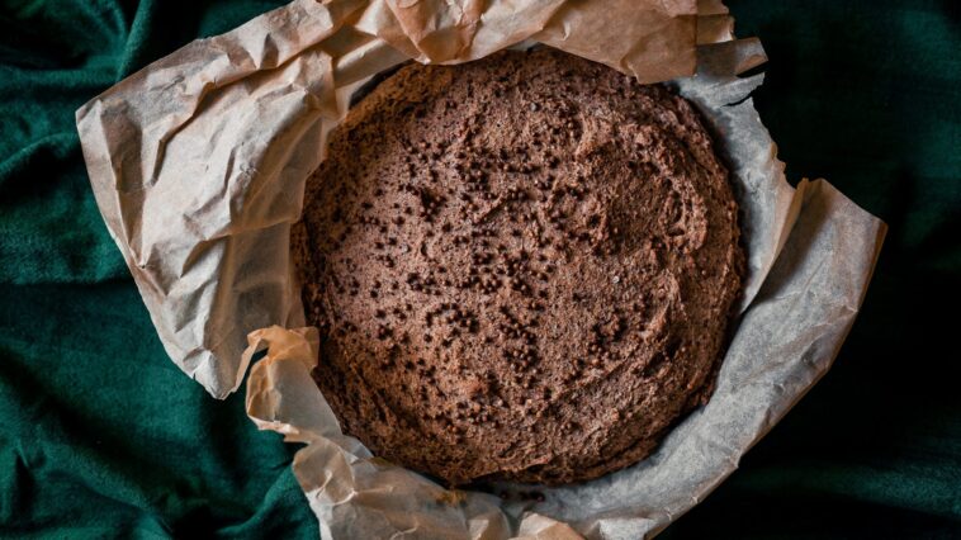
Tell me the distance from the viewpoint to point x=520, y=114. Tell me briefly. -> The depth is 29.9in.
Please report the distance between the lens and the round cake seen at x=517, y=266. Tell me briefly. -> Looks like 29.6in.
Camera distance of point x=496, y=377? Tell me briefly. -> Roughly 30.0in.
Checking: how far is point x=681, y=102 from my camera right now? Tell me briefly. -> Approximately 31.0in.
